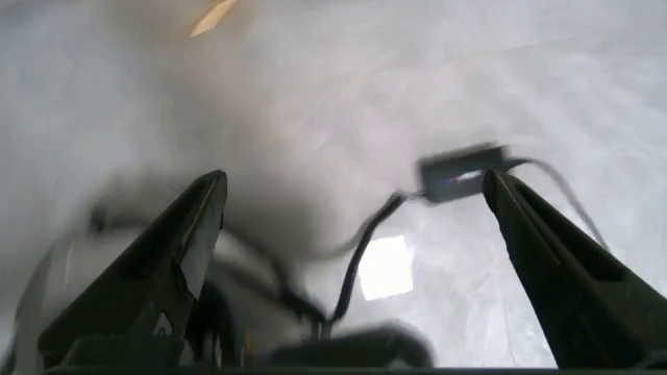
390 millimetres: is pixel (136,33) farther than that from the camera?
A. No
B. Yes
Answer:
B
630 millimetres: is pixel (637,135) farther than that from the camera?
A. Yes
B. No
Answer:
A
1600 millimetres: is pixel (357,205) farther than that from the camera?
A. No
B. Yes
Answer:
A
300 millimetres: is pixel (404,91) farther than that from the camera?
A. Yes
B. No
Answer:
A
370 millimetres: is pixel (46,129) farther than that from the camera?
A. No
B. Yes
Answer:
B
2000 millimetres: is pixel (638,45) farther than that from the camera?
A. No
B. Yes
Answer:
A
